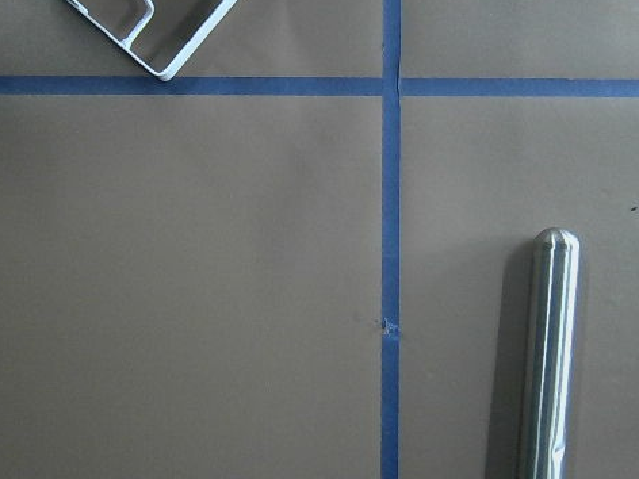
**From this vantage point, how far off is point (x=603, y=119) (centimeters)? Roughly is fine.**
35 cm

**Estimate the camera's range to point (x=400, y=452). Report lengths in centimeters. Roughly is fine.**
35 cm

**Estimate, in the real 3D scene, the distance from point (x=33, y=11) to point (x=400, y=452). Report lengths in centimeters. Roughly is fine.**
31 cm

